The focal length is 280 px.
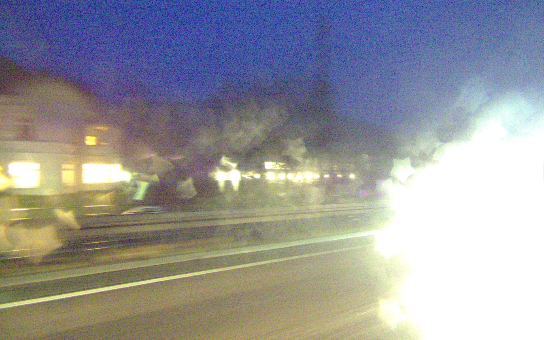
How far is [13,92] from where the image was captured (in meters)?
24.0

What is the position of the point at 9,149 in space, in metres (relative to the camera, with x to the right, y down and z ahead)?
(-23.19, -1.92, 24.45)

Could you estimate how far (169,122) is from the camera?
30.4 m

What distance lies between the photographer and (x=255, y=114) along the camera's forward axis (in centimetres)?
3598

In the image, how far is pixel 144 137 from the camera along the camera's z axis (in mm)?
30289

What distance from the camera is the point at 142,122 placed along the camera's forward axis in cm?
2984

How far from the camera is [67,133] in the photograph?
94.0 ft

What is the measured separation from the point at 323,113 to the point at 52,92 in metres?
25.2

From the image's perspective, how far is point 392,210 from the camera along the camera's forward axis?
8.57m

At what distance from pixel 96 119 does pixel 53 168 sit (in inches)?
318

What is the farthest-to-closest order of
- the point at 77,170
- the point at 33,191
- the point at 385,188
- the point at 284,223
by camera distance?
the point at 385,188
the point at 77,170
the point at 33,191
the point at 284,223

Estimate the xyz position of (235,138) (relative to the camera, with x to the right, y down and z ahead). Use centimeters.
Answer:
(-465, -384, 3349)

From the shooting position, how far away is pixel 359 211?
7689mm

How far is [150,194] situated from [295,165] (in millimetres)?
19073

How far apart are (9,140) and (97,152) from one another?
7.93m

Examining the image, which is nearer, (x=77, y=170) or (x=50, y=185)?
(x=50, y=185)

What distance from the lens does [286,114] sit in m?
37.5

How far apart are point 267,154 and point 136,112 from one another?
17.3 metres

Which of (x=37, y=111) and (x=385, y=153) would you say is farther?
(x=385, y=153)

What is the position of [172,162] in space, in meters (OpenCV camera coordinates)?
(-11.78, -1.04, 32.36)

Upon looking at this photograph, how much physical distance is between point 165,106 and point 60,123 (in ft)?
31.2

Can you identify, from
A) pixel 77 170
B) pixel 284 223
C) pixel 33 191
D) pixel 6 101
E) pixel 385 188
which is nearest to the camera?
pixel 284 223

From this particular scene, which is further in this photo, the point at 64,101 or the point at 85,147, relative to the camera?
the point at 85,147
